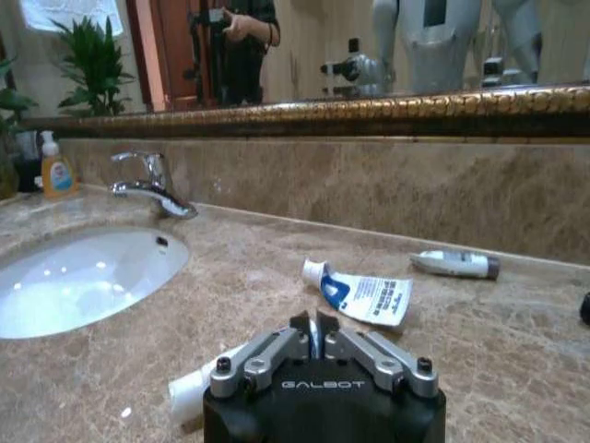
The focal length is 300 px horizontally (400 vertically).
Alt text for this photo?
A robot gripper over a brown marble-look bathroom counter with squeezable tubes, a sink and a mirror.

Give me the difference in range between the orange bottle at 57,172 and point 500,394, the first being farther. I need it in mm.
I'd say 737 millimetres.

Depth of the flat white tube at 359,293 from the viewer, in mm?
376 millimetres.

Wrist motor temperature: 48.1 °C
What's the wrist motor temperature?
The wrist motor temperature is 48.1 °C.

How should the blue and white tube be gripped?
Grip it gently, since squeezing a soft tube hard could push out its contents.

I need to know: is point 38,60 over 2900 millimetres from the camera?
No.

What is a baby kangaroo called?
A joey

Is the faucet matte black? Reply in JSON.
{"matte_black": false, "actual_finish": "shiny silver"}

